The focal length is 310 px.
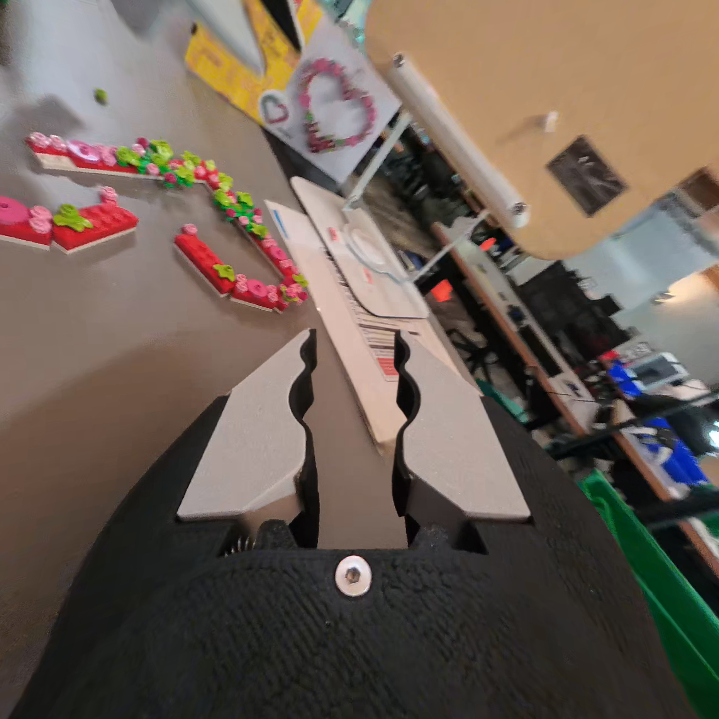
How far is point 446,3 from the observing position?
308 millimetres

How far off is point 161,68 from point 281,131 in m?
0.150

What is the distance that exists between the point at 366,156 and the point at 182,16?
4.128 meters

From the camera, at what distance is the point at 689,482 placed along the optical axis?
4.478 ft

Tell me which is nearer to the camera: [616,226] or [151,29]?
[151,29]

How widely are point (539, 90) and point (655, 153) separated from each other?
4.86 inches

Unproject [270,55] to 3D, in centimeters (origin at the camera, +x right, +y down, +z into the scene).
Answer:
(-10.8, -36.7, 37.5)

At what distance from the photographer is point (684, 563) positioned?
3.787ft

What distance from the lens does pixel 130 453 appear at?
0.447 ft

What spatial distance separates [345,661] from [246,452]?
4.6 cm

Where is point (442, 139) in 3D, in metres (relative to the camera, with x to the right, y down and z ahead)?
(0.086, -0.229, 0.326)

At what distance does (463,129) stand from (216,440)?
0.386 m

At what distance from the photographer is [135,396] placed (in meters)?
0.150

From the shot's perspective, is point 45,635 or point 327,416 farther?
point 327,416

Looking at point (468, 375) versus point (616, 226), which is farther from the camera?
point (468, 375)

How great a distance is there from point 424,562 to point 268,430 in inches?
1.92

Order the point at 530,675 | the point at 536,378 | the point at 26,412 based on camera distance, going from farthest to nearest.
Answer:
the point at 536,378, the point at 26,412, the point at 530,675

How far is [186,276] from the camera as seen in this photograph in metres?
0.209

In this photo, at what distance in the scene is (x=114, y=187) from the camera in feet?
0.682

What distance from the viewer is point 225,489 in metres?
0.067

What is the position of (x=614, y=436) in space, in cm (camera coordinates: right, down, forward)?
(98.8, 30.2, 121.7)

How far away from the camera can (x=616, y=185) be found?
0.306 meters

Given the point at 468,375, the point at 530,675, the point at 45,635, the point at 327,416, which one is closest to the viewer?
the point at 530,675
